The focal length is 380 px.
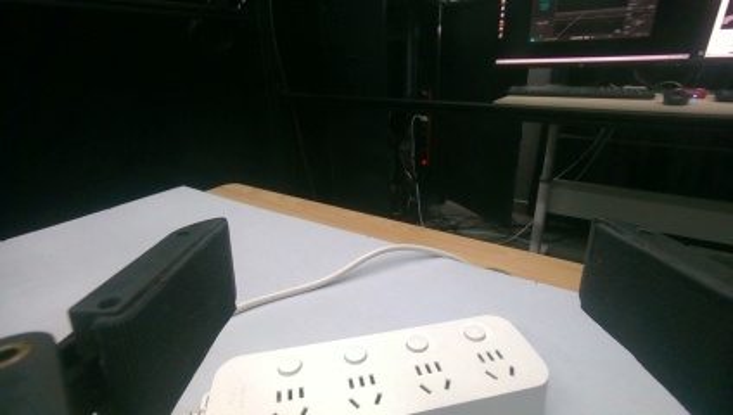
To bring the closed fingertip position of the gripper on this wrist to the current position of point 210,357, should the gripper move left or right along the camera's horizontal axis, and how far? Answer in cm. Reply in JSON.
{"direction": "left", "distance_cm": 12.6}

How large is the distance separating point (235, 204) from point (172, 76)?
1.811 feet

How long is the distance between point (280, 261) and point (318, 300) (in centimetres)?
8.4

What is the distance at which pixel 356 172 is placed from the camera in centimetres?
167.8

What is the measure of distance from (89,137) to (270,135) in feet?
1.77

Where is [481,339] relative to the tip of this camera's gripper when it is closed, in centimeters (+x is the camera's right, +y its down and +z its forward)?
(6.9, 8.0, 14.0)

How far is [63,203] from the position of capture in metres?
0.75

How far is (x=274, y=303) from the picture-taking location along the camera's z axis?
1.127 feet

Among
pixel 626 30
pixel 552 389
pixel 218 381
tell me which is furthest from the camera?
pixel 626 30

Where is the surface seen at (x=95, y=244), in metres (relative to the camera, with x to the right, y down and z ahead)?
(-0.331, 0.044, 0.458)

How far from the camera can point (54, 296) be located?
35.8cm

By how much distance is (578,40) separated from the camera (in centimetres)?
126.4

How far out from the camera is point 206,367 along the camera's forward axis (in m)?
0.27

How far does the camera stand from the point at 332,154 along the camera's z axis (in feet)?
5.43

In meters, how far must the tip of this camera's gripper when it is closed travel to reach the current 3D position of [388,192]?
1.61

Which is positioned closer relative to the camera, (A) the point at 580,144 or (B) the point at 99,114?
(B) the point at 99,114

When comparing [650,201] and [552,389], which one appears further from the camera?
[650,201]

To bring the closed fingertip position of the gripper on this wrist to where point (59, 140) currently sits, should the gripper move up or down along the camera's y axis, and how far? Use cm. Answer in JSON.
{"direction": "up", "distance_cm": 14.1}

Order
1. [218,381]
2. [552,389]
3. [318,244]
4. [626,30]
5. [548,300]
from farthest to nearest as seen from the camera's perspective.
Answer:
[626,30] > [318,244] > [548,300] > [552,389] > [218,381]

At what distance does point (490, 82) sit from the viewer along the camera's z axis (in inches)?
66.27

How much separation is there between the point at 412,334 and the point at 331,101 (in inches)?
39.08

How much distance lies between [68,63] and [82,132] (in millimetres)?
133

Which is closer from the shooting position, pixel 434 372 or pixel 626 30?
pixel 434 372

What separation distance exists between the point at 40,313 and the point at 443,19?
1.90m

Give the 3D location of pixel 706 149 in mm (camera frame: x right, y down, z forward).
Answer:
(1313, -228, 1435)

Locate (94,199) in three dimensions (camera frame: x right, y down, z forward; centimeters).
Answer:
(-57.9, -1.9, 79.5)

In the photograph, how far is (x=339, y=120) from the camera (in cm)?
159.3
